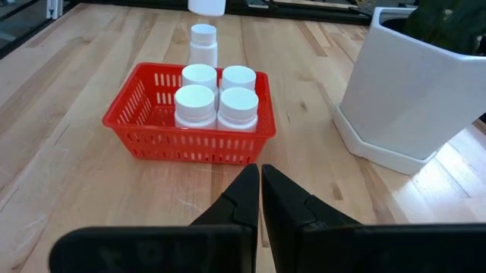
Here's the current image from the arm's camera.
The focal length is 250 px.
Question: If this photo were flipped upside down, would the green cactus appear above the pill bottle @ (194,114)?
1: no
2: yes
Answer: 1

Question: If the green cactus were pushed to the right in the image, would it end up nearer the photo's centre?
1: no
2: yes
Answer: 1

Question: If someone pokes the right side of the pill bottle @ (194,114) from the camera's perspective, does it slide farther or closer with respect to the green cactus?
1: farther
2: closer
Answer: 1

